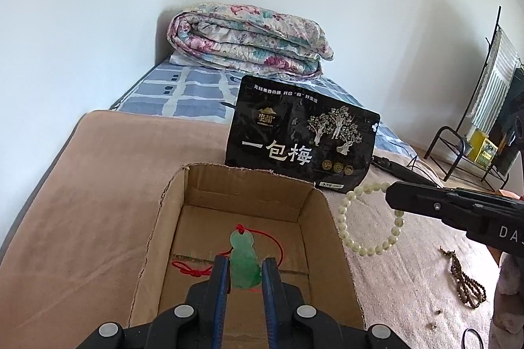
The side of the image the cardboard box @ 205,199 must move toward to reach the black snack bag @ 289,130 is the right.
Pushing the cardboard box @ 205,199 to the green jade pendant moves it, in depth from the camera, closer
the green jade pendant is the destination; in depth from the camera, the black snack bag @ 289,130 goes closer
For the green jade pendant versus the black snack bag @ 289,130 in the camera frame, the vertical direction is down.
Vertical direction in the photo, the green jade pendant to the cardboard box @ 205,199: up.
